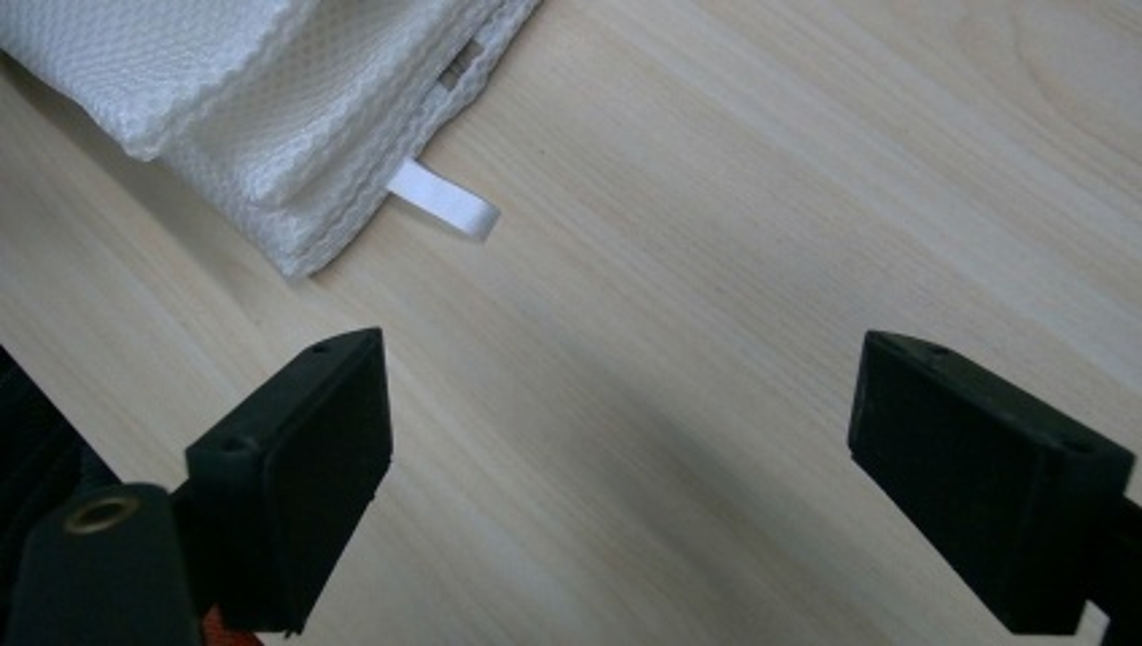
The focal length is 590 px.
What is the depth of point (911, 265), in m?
0.15
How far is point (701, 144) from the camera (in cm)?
16.4
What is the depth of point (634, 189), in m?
0.16
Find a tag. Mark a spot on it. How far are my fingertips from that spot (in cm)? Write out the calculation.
Where the fingertips would meet: pixel (616, 356), depth ≈ 11.2 cm
Tag: pixel (445, 203), depth ≈ 17.0 cm
Forward = object depth − fingertip depth = 17.0 − 11.2 = 5.8 cm
Right of the fingertips ≈ -4.5 cm
Down from the fingertips ≈ -4.1 cm
Straight-line distance = √(forward² + right² + down²) = √(5.8² + (-4.5)² + (-4.1)²) = 8.4 cm
